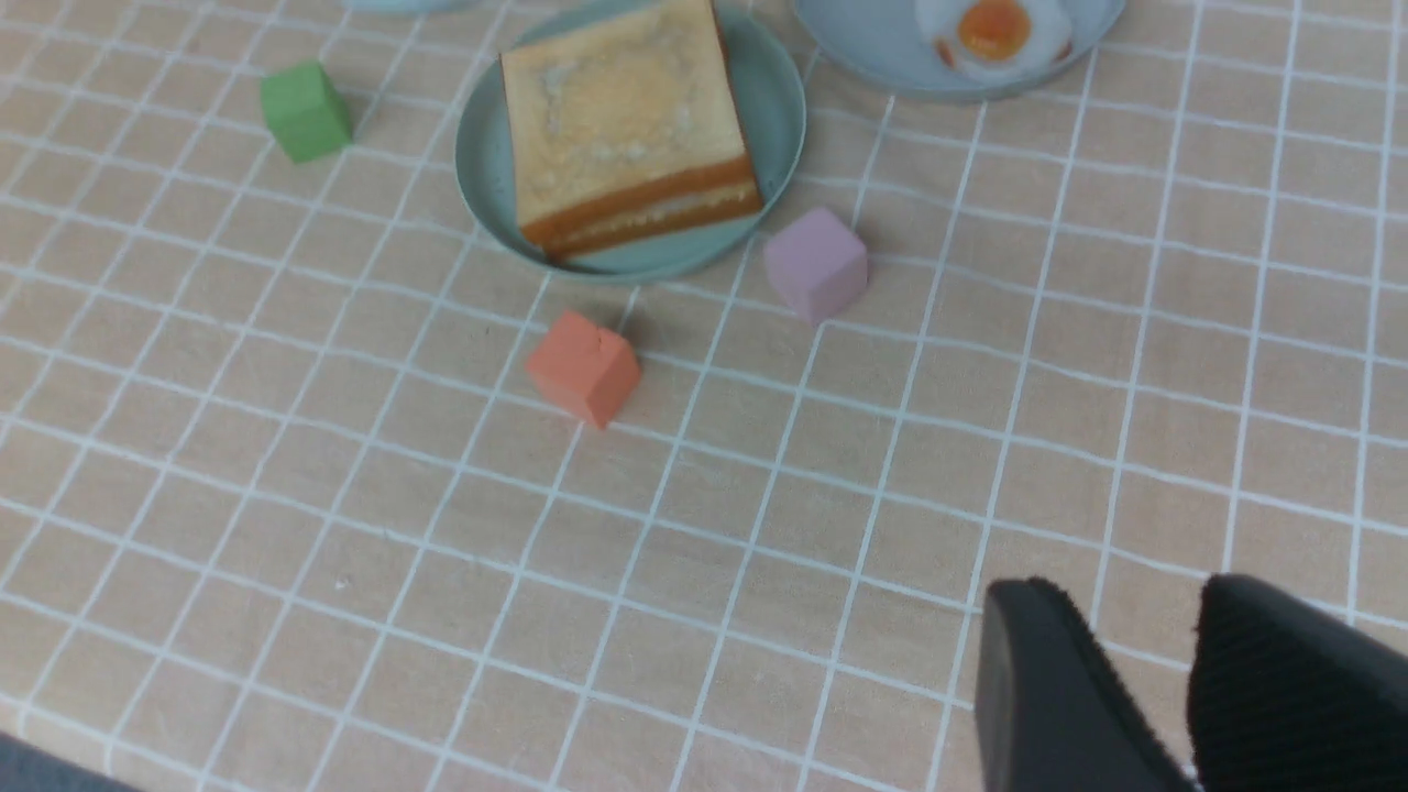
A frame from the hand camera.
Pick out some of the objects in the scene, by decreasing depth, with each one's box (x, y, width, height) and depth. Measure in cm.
- teal plate: [455, 0, 351, 284], 54.0 cm
- green cube: [260, 61, 92, 102], 53.8 cm
- bread slice: [502, 0, 261, 260], 49.1 cm
- purple cube: [765, 207, 104, 120], 45.8 cm
- orange cube: [526, 310, 115, 119], 44.9 cm

